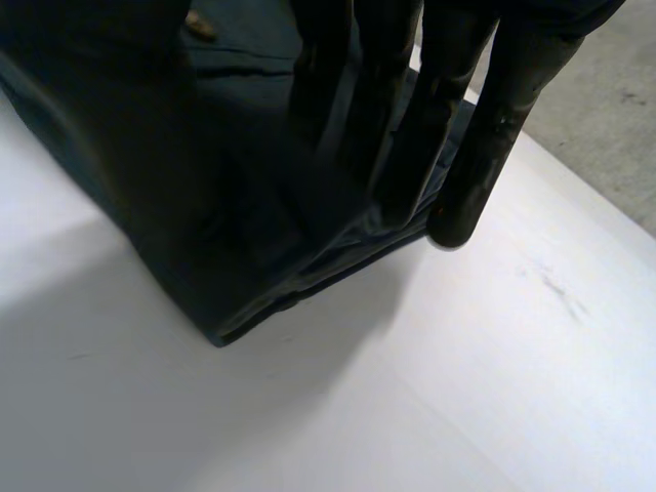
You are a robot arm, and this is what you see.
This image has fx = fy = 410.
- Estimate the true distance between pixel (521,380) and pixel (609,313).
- A straight line from pixel (521,380) to pixel (609,313) would be 15.3 cm long.
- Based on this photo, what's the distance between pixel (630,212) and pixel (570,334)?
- From pixel (630,212) to pixel (570,334) it is 44.2 cm.
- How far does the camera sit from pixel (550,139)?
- The distance between the lens and pixel (550,139) is 56.5 cm.
